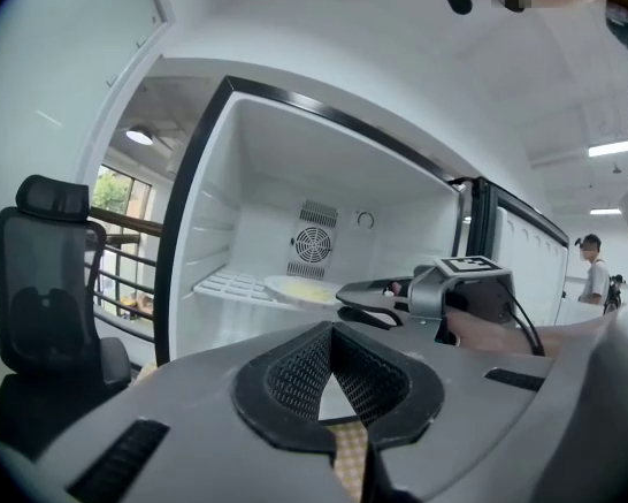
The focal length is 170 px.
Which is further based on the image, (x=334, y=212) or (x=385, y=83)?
(x=385, y=83)

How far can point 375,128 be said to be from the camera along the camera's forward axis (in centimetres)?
18.8

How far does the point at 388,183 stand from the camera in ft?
0.916

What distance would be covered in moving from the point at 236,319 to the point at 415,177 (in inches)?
17.86

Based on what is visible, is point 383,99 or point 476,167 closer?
point 383,99

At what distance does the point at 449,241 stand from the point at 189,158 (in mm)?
379

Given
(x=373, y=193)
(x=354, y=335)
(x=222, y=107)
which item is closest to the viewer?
(x=354, y=335)

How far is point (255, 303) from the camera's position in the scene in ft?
0.714

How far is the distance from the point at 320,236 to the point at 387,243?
0.164m

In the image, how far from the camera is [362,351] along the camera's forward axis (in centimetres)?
7.9

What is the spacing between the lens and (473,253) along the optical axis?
208 millimetres

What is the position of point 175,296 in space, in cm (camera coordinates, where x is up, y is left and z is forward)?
(-5.0, 14.7, 15.9)

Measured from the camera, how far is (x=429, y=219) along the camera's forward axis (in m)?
0.286

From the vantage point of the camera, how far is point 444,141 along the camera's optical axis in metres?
1.108

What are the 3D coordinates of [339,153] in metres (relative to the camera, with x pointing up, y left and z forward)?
(0.142, -0.036, 0.227)

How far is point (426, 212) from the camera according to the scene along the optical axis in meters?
0.294

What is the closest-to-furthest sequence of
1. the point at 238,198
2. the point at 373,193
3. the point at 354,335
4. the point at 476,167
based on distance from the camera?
1. the point at 354,335
2. the point at 238,198
3. the point at 373,193
4. the point at 476,167

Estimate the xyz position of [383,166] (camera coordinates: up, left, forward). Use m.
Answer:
(0.127, -0.103, 0.230)

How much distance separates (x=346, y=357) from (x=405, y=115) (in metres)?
1.584

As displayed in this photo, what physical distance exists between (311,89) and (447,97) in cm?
142.1

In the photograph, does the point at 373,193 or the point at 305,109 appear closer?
the point at 305,109

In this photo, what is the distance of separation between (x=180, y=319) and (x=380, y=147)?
32.0 centimetres

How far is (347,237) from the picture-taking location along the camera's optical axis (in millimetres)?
418
